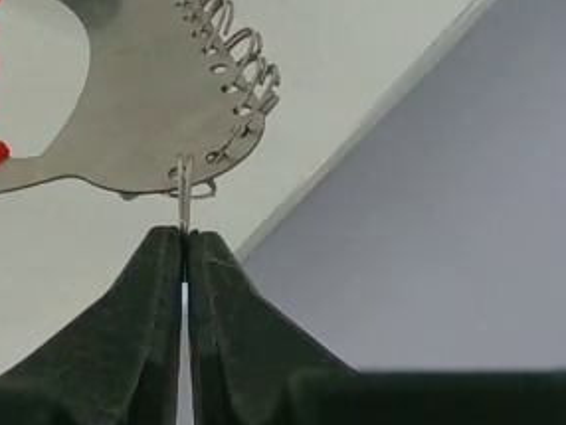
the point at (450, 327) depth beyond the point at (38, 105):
6.3 centimeters
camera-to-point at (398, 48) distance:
39.6 centimeters
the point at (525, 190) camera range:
39.4 centimeters
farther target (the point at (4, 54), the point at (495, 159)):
The point at (495, 159)
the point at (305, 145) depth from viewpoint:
42.2 centimeters
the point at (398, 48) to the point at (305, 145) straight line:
7.1 centimeters
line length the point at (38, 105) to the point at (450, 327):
22.8 centimeters
